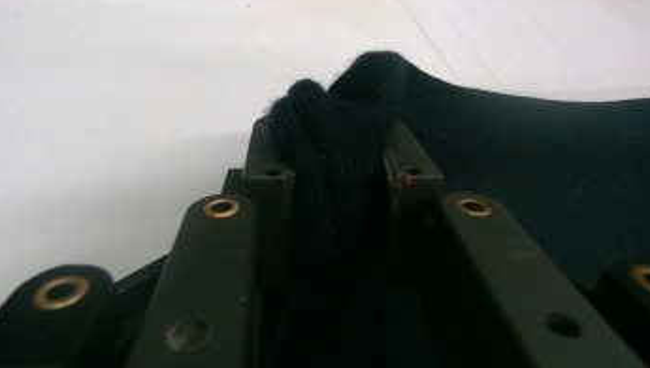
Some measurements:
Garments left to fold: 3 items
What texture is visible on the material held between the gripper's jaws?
The material has a ribbed, knitted texture.

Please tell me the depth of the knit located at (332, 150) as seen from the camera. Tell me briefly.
Roughly 93 millimeters from the viewpoint.

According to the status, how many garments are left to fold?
There are 3 items left to fold.

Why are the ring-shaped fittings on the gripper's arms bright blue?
The ring-shaped fittings are not bright blue; they are a brassy gold colour.

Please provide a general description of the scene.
A dark gripper with two jaws is pinching a fold of dark knitted fabric. The rest of the fabric extends towards the right side of the view. The background is a pale, mostly plain surface.

